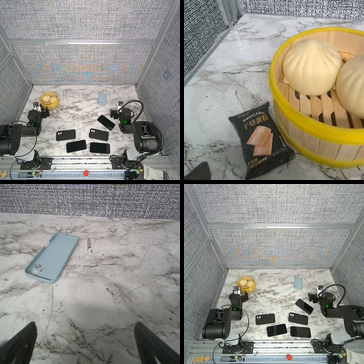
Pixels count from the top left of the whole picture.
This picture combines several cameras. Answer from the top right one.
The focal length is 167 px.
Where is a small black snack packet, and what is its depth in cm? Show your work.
Location: (261, 142)
Endpoints: (247, 111), (271, 170)
Apparent span = √((271 - 247)² + (170 - 111)²) = 64 px
Real span ≈ 6.9 cm
Distance from the camera = focal length · real span / apparent span = 167 · 6.9 / 64 = 18.0 cm
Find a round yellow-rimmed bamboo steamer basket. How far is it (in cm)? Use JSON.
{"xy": [342, 132], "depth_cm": 13.9}
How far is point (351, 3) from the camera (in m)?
0.42
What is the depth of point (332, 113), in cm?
19.7
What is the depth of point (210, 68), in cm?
30.0
